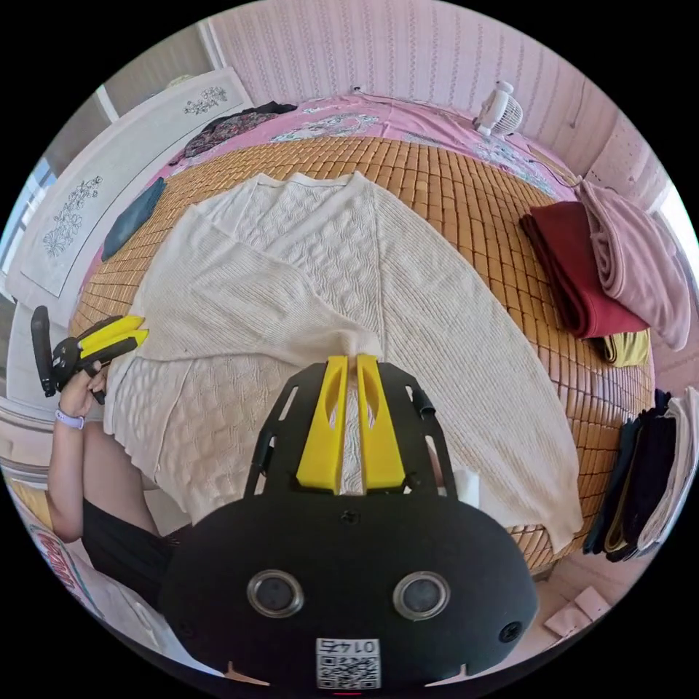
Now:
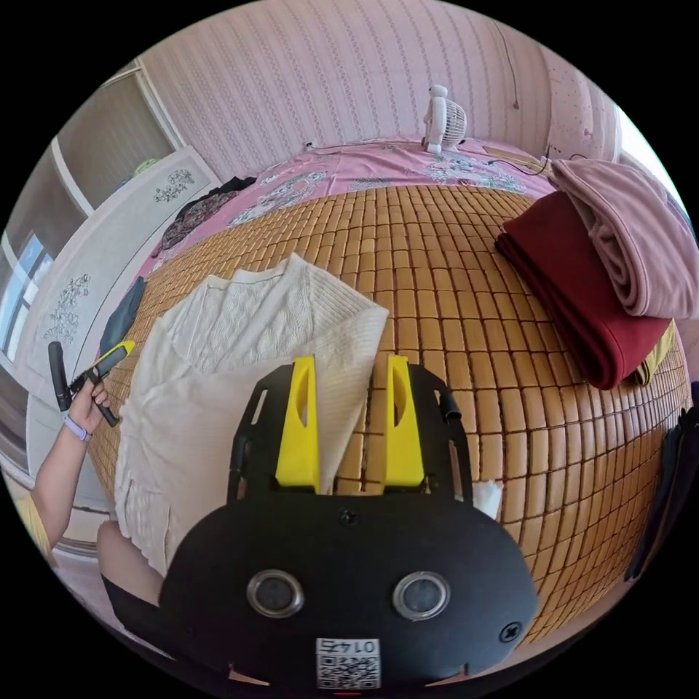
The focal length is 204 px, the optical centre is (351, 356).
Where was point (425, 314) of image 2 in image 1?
[463, 245]
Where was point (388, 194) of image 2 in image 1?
[439, 153]
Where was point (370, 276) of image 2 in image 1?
[424, 207]
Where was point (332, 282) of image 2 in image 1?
[394, 200]
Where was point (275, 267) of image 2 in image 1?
[335, 179]
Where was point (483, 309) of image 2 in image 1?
[502, 256]
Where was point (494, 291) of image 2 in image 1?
[512, 249]
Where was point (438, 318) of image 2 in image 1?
[472, 250]
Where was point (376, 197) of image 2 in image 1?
[428, 152]
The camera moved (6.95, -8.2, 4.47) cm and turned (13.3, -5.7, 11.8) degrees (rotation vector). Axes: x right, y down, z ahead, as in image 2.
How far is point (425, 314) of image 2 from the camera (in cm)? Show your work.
Same point in image 1: (463, 245)
Lens distortion: too large to triangulate
Estimated depth ≈ 20.1 cm
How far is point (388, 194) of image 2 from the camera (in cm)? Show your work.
Same point in image 1: (439, 153)
Lens distortion: too large to triangulate
Estimated depth ≈ 34.7 cm
